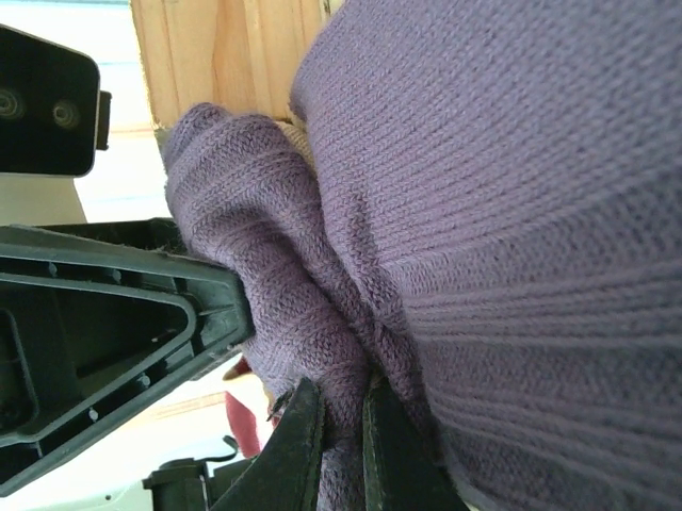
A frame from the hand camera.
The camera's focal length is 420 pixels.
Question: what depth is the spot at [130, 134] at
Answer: Approx. 28.9 inches

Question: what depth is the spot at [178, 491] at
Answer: Approx. 19.3 inches

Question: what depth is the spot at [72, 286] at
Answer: Approx. 3.7 inches

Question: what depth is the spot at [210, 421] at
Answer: Approx. 32.4 inches

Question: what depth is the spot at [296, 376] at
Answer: Approx. 3.3 inches

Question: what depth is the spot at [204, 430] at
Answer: Approx. 32.3 inches

